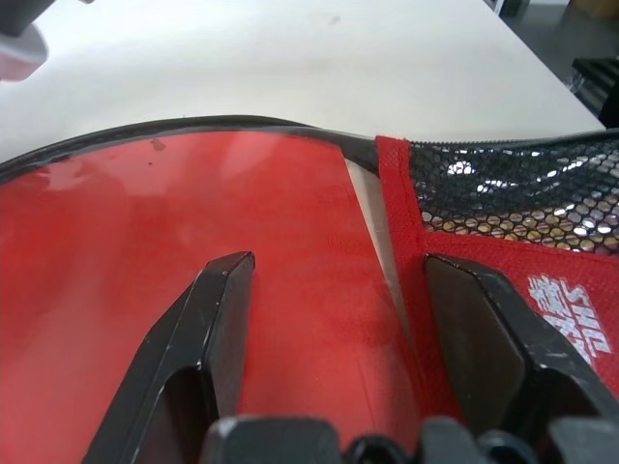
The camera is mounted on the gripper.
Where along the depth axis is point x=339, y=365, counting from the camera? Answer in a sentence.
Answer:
Point x=339, y=365 lies at roughly 93 millimeters from the camera.
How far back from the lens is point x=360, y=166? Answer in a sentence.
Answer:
Along the camera's viewing axis, point x=360, y=166 is 141 millimeters out.
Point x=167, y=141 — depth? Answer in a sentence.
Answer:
Measured from the camera, point x=167, y=141 is 151 millimeters away.
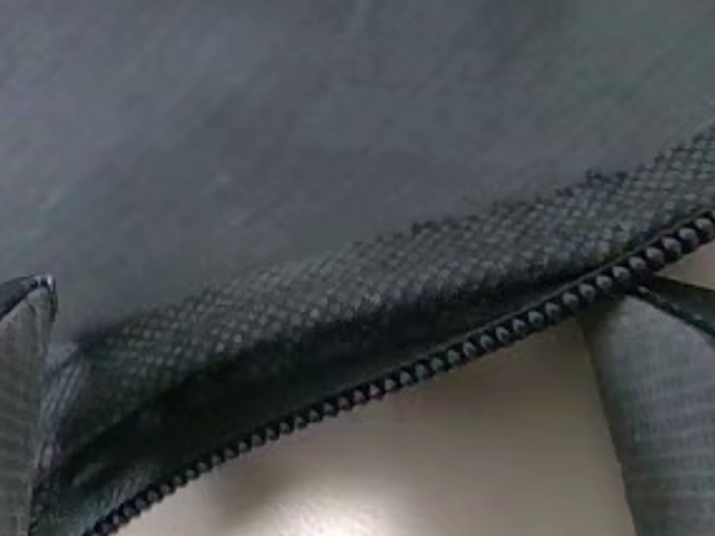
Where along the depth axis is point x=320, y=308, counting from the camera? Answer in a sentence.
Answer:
Point x=320, y=308 lies at roughly 98 millimeters from the camera.
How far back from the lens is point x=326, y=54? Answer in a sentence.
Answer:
Along the camera's viewing axis, point x=326, y=54 is 111 millimeters out.
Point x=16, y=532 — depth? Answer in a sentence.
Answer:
Measured from the camera, point x=16, y=532 is 84 millimeters away.
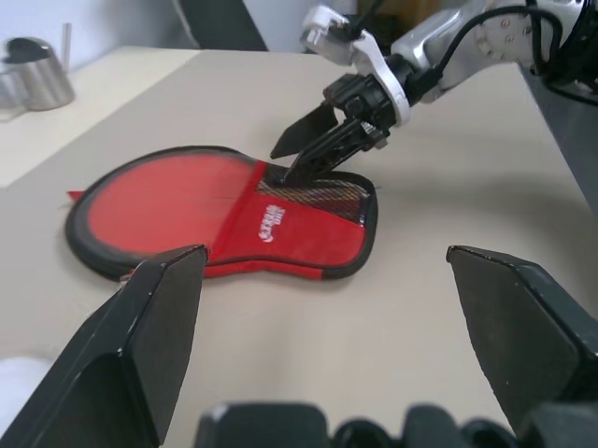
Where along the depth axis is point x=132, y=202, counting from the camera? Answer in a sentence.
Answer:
Point x=132, y=202 lies at roughly 347 millimeters from the camera.
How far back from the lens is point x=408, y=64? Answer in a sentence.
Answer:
Along the camera's viewing axis, point x=408, y=64 is 306 millimeters out.
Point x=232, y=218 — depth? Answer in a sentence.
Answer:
Measured from the camera, point x=232, y=218 is 324 millimeters away.
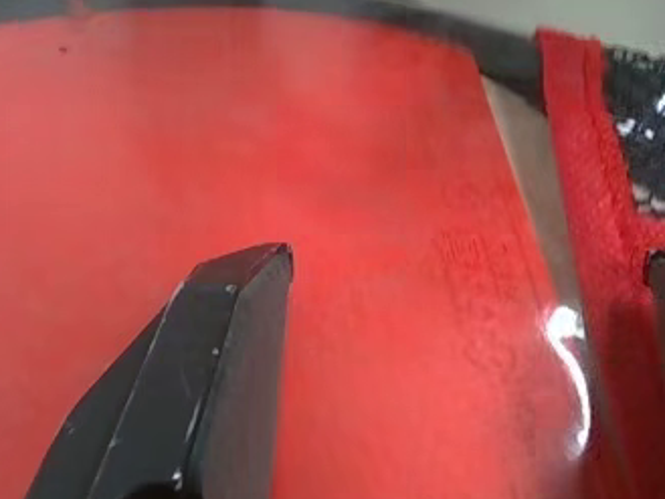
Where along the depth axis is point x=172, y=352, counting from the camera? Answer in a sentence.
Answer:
Point x=172, y=352 lies at roughly 73 millimeters from the camera.
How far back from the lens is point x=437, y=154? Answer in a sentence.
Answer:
Along the camera's viewing axis, point x=437, y=154 is 131 millimeters out.
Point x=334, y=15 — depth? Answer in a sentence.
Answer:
Measured from the camera, point x=334, y=15 is 152 millimeters away.
